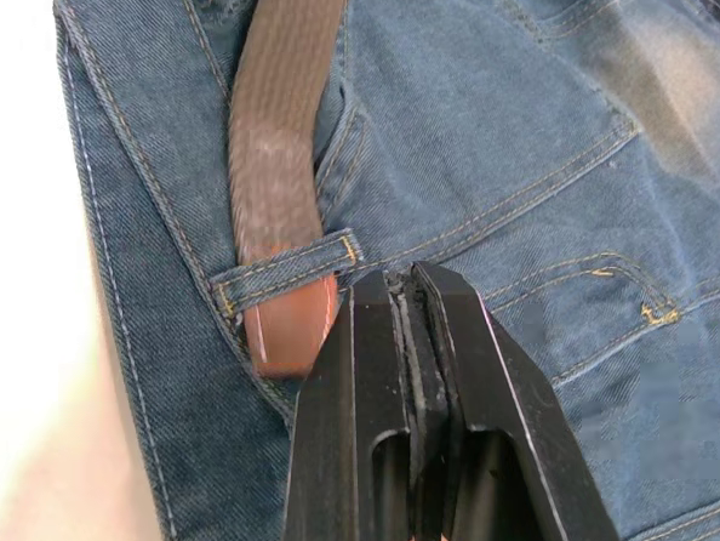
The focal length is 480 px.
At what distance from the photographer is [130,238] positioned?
0.421 feet

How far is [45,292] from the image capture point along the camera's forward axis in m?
0.130

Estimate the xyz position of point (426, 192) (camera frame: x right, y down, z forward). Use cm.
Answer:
(2.5, -3.0, 18.1)

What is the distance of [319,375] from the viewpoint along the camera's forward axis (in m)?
0.065

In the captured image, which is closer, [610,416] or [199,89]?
[199,89]

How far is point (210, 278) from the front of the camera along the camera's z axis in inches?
5.01

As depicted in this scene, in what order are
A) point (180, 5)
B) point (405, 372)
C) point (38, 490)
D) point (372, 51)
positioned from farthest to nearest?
point (372, 51) → point (180, 5) → point (38, 490) → point (405, 372)

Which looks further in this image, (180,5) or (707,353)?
(707,353)

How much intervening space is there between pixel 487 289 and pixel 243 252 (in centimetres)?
9.0

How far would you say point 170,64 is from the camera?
145mm

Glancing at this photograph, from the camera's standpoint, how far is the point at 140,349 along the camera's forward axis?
0.122 meters

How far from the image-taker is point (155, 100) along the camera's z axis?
0.139 metres

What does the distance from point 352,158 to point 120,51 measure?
0.249 feet

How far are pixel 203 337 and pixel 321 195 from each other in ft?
0.184

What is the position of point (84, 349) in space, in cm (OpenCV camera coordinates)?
(-7.4, 2.1, 12.9)

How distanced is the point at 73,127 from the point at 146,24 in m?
0.040

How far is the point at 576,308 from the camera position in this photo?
189 mm

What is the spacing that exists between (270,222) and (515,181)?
0.118m

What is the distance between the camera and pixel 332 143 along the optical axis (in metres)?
0.159

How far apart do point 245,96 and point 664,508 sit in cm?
21.8

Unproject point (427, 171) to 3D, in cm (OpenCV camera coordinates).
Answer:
(2.6, -3.8, 18.6)

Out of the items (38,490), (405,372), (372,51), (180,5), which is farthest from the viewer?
(372,51)

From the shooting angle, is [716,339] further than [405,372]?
Yes
